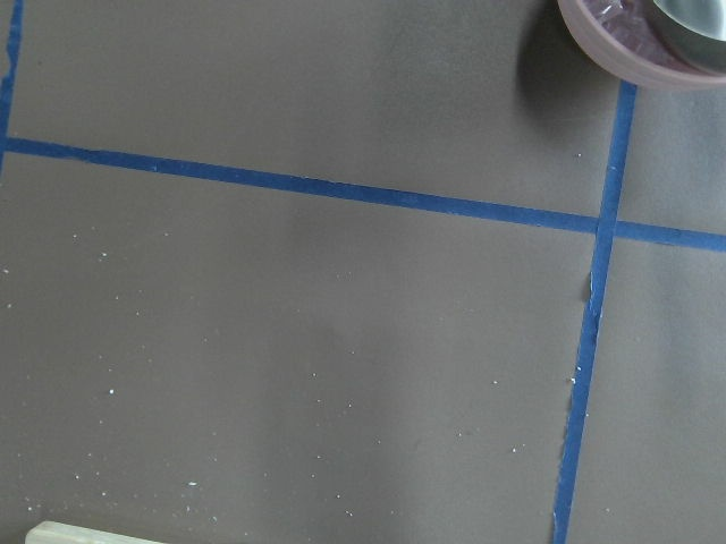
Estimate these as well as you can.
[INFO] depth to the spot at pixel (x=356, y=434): 333 millimetres
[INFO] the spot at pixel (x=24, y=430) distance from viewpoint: 353 millimetres
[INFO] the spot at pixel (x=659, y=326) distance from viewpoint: 318 millimetres
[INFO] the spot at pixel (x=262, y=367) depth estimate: 339 millimetres
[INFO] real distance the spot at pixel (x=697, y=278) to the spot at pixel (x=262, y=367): 274 millimetres
